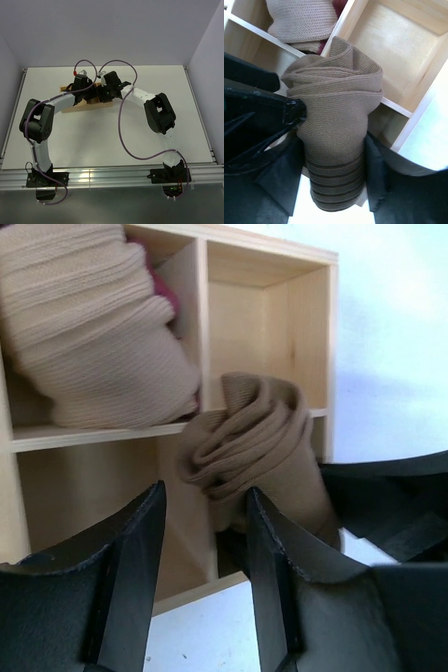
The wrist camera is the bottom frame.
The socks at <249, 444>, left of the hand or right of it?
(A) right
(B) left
(A)
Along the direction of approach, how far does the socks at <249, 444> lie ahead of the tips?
0.7 cm
